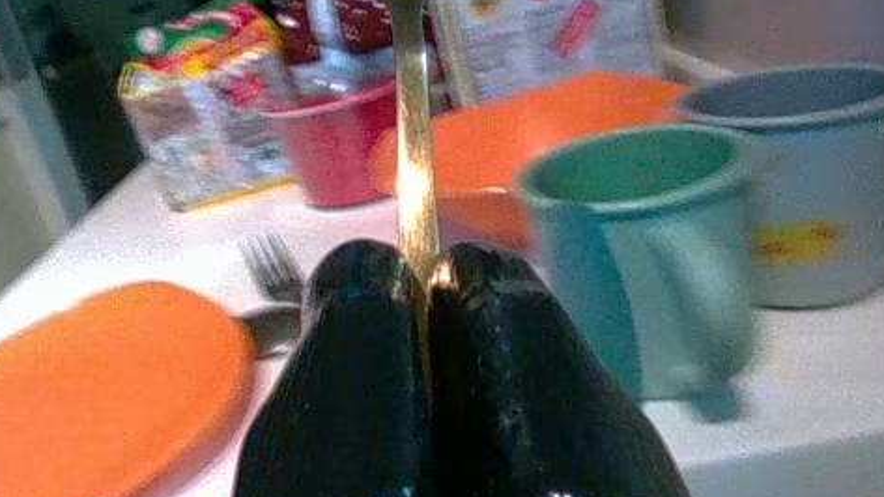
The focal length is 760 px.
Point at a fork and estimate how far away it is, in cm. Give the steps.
Location: (273, 268)
Endpoints: (252, 280), (294, 262)
Size in pixels = sqrt((294 - 252)^2 + (280 - 262)^2) = 46 px
Real size: about 2.7 cm
Depth = focal length * real size / size in pixels = 760 * 2.7 / 46 = 44.6 cm
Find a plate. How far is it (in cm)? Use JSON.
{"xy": [90, 411], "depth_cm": 35.8}
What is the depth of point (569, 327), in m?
0.073
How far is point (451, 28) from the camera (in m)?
0.526
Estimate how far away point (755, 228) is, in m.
0.280
